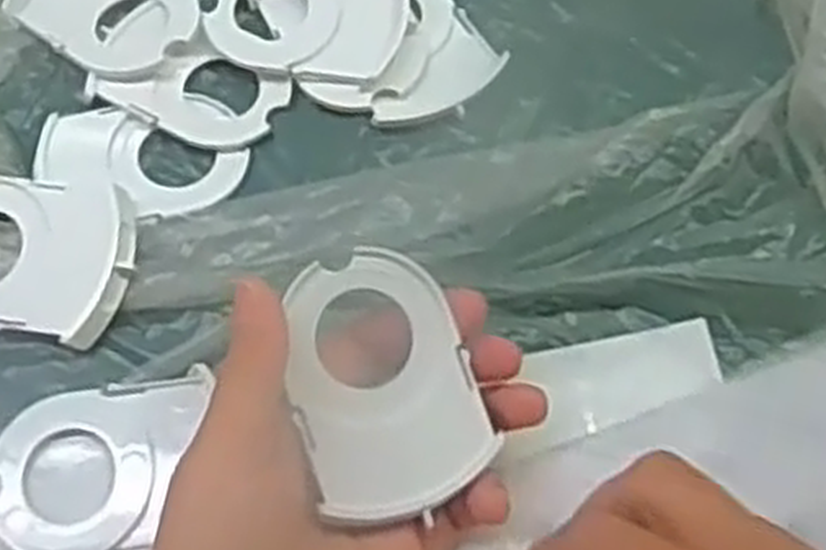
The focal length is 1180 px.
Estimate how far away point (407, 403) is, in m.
0.352
